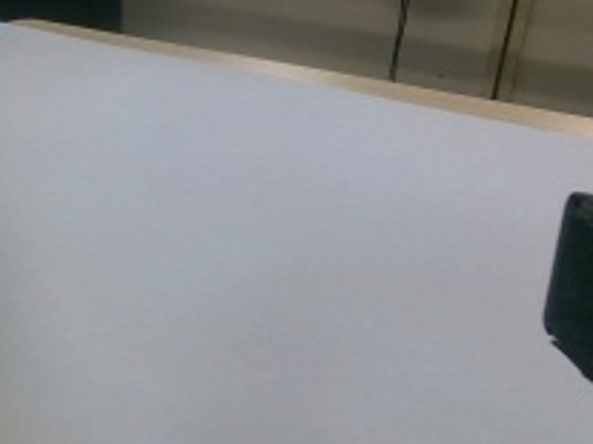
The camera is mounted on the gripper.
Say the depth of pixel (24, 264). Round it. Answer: about 0.26 meters
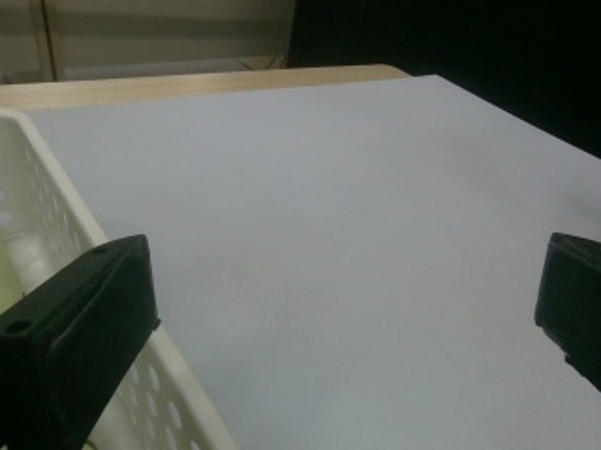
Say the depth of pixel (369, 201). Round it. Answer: about 0.35 meters
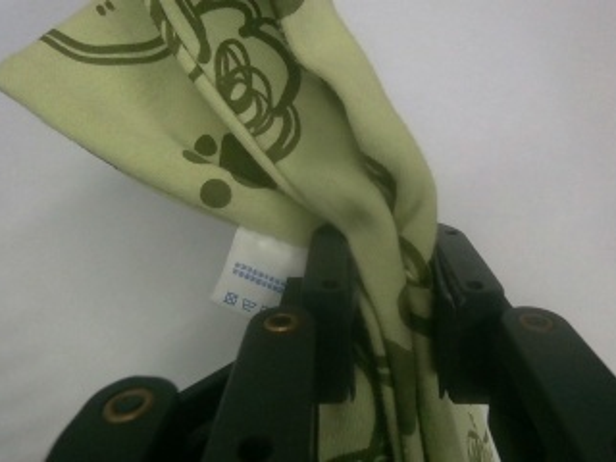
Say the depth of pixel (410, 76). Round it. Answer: about 0.24 meters
